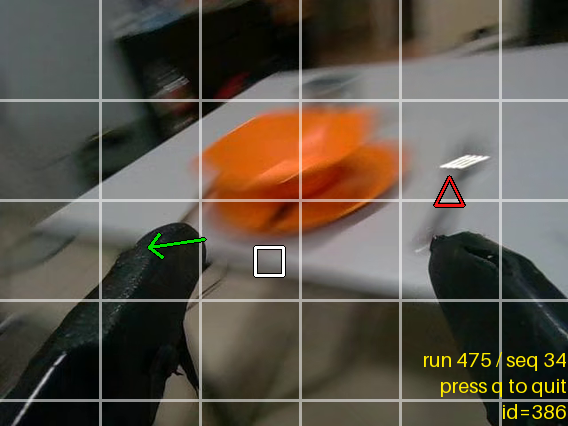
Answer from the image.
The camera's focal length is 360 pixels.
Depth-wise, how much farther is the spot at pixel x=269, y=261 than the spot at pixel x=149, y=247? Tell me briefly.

That's about 11 inches.

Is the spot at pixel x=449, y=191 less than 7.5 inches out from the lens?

no

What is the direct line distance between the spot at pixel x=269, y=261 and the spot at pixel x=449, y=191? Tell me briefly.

roughly 8 inches

